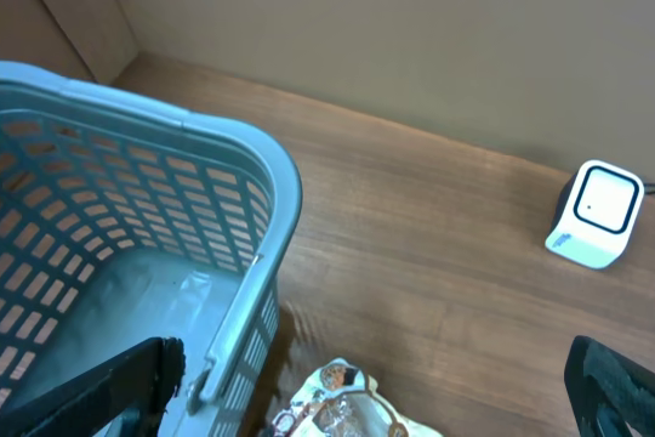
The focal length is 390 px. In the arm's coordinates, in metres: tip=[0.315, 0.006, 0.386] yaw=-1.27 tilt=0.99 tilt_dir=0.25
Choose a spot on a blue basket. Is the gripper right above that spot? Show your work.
Blue basket: pixel (244, 138)
Spot straight below the gripper: (342, 428)
Gap right in the picture: about -0.080 m
Gap up in the picture: about 0.170 m
Picture right, in the arm's axes = (cos(yaw), sin(yaw)) = (cos(-1.27), sin(-1.27)) = (0.296, -0.955)
Picture up, in the arm's axes = (-sin(yaw), cos(yaw)) = (0.955, 0.296)
Move = gap right * picture right + gap up * picture up = -0.080 * (0.296, -0.955) + 0.170 * (0.955, 0.296) = (0.139, 0.127) m
New position = tip + move = (0.315, 0.006) + (0.139, 0.127) = (0.454, 0.133) m
Length of the move = sqrt(0.139^2 + 0.127^2) = 0.188 m
Lined up (within 0.02 m)? 0.188 >= 0.02, so no
